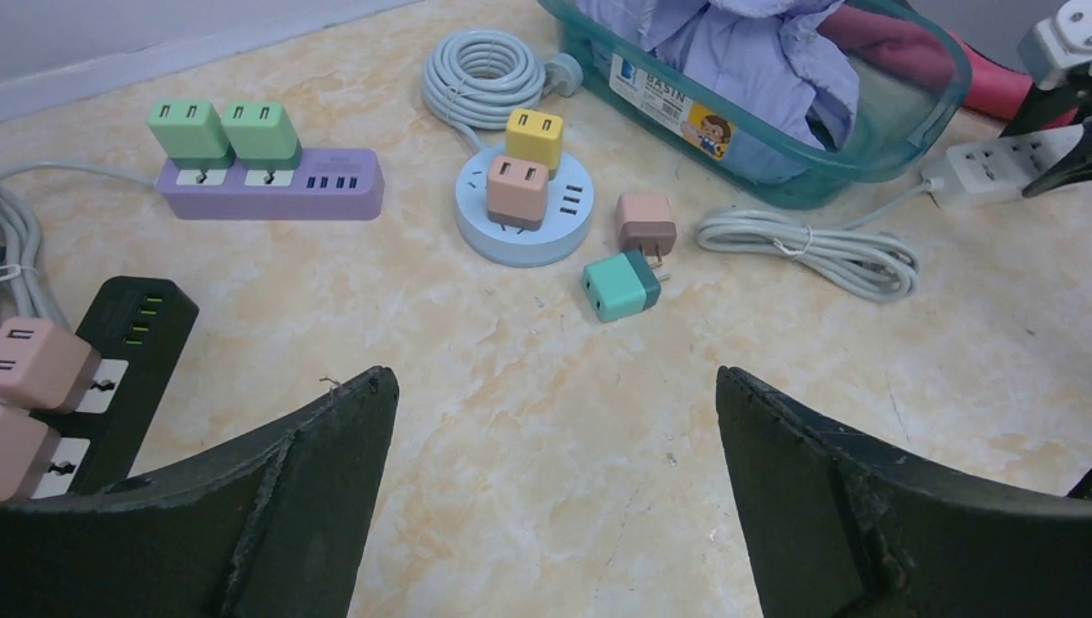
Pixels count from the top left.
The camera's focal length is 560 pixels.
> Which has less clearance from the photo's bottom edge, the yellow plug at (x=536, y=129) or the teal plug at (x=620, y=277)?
the teal plug
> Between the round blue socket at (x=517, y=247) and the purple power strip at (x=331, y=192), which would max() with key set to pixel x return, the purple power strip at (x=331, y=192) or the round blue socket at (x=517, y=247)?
the round blue socket
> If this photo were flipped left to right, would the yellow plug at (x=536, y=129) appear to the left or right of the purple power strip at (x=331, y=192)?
left
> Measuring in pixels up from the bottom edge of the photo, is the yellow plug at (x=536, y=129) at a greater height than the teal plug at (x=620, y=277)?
yes
